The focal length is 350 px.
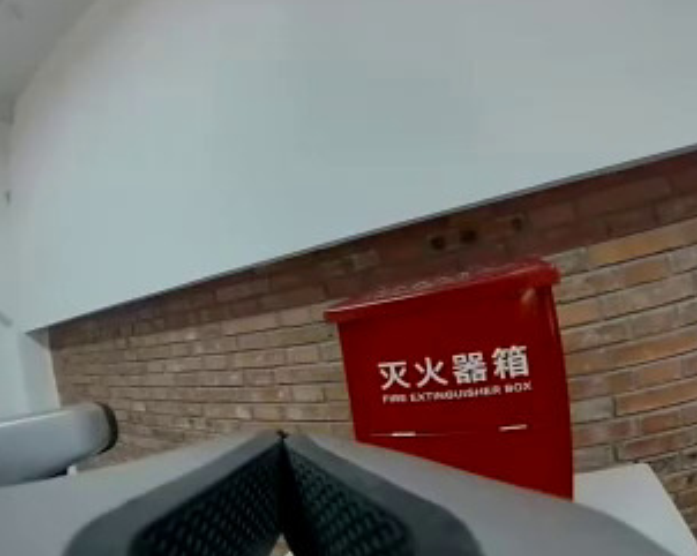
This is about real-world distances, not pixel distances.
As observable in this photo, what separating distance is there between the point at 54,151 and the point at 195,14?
1124mm

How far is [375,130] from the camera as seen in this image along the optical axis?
2.569 ft

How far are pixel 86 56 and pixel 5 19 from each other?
65.3cm

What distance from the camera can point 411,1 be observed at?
725 mm

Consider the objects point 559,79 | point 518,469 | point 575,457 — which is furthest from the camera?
point 575,457

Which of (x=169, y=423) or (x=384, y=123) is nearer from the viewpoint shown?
(x=384, y=123)

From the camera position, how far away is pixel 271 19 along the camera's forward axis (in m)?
0.87

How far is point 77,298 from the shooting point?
1287 millimetres

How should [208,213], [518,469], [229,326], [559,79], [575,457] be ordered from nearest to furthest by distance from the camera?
[518,469], [559,79], [575,457], [208,213], [229,326]

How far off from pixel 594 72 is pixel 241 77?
92.0 centimetres

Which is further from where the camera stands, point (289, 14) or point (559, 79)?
point (289, 14)

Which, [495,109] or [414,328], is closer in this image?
[414,328]

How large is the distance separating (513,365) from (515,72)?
0.60 m

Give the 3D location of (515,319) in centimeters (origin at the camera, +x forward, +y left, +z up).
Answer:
(47.2, -23.1, -5.9)

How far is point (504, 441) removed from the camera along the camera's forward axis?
19.08 inches

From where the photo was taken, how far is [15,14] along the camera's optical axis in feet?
3.52

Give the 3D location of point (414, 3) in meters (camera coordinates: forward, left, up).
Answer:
(0.725, -0.186, 0.673)

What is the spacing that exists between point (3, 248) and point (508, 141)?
2.68 m

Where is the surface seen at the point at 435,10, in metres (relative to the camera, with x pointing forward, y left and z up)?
(0.709, -0.230, 0.637)

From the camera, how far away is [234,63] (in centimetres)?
92.3

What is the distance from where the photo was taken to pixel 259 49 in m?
0.89

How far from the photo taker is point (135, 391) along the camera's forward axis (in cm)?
135.3

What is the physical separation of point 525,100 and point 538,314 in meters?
0.48
